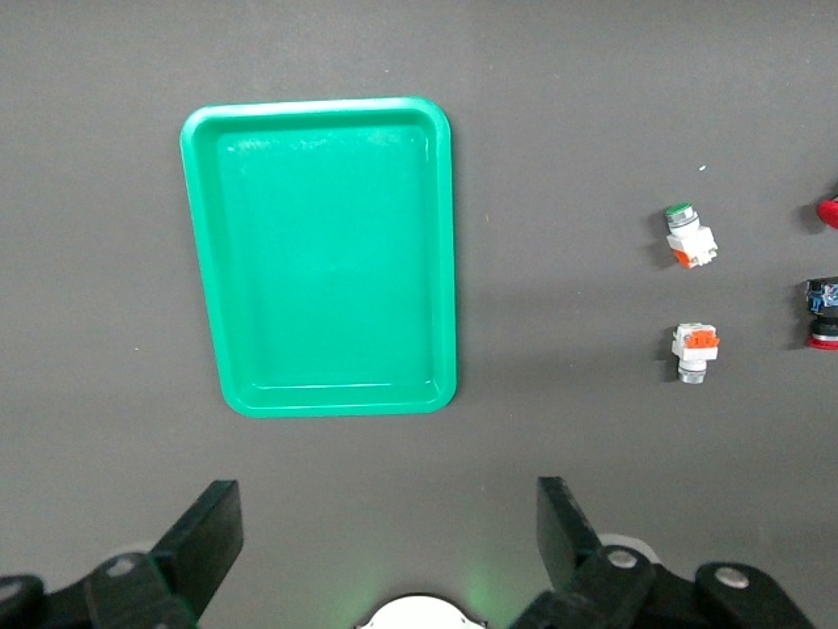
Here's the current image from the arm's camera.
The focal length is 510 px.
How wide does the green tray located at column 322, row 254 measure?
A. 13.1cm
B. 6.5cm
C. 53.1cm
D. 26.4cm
D. 26.4cm
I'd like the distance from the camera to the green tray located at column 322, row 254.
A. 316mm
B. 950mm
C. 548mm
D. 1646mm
C. 548mm
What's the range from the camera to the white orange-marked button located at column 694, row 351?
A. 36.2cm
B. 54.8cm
B. 54.8cm
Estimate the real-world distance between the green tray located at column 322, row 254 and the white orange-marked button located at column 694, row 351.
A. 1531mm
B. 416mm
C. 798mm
B. 416mm
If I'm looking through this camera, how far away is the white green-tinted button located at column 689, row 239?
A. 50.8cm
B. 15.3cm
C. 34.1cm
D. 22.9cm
A. 50.8cm
